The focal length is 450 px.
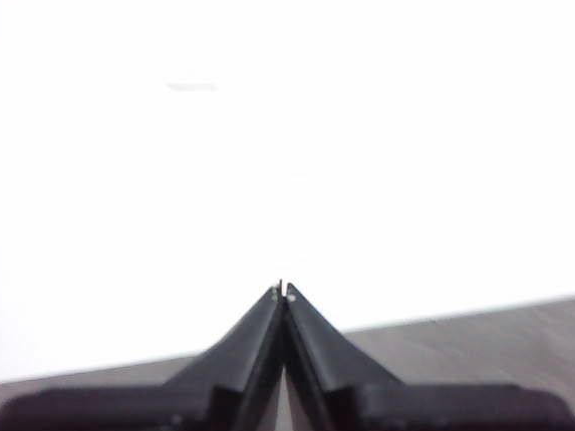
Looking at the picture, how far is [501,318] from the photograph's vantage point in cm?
93.0

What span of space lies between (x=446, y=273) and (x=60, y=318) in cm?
70.6

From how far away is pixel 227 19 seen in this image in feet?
2.32

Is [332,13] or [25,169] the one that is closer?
[25,169]

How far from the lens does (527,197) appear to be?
0.92 meters

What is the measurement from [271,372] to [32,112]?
2.329 ft

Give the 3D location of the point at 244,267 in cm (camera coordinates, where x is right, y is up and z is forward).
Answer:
(-7.6, -9.1, 80.6)

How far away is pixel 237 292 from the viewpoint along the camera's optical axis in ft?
2.67

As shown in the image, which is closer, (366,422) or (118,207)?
(366,422)

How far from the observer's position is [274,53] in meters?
0.73

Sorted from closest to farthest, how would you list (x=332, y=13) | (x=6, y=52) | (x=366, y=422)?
(x=366, y=422)
(x=6, y=52)
(x=332, y=13)

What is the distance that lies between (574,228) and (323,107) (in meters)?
0.61

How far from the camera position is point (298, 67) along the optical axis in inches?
29.46

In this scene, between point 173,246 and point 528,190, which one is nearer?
point 173,246

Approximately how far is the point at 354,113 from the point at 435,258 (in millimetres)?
330

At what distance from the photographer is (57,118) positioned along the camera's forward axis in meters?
0.69

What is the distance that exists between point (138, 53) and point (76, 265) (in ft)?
1.15

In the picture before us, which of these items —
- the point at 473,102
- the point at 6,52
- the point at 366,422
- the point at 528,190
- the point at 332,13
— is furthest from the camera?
the point at 528,190

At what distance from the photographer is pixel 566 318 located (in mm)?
922

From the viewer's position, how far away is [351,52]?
763 mm

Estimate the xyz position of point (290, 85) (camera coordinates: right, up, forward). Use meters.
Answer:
(0.005, 0.216, 0.752)

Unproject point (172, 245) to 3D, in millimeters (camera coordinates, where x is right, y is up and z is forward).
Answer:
(-194, -50, 765)

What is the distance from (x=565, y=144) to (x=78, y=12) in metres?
0.90
